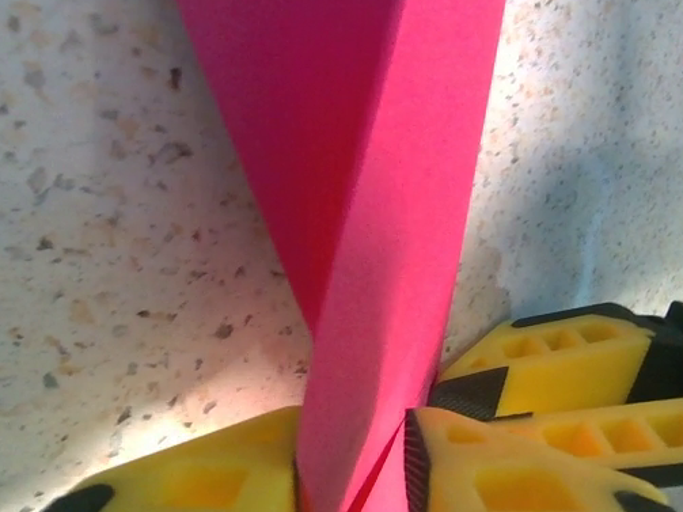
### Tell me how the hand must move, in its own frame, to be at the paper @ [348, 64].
0.003 m to the left, 0.058 m up, 0.028 m forward

